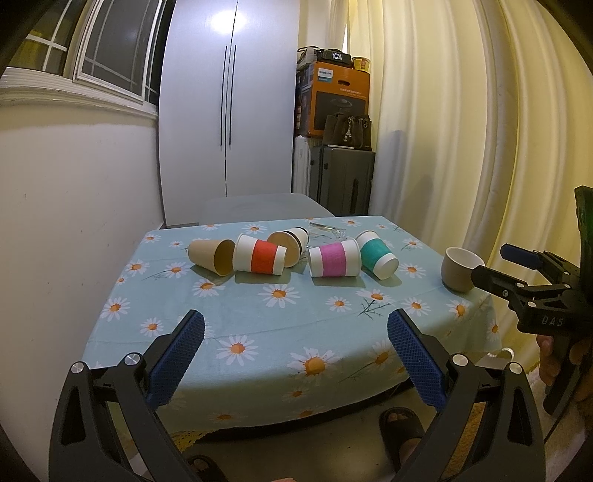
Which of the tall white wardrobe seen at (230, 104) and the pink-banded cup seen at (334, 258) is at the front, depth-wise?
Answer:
pink-banded cup
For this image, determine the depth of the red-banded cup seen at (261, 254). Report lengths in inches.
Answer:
16.0
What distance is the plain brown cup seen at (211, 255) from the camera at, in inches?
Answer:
15.3
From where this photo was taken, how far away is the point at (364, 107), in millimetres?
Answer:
1313
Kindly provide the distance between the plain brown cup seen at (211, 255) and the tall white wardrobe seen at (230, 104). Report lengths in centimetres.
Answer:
142.8
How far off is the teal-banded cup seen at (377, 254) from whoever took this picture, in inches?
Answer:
16.8
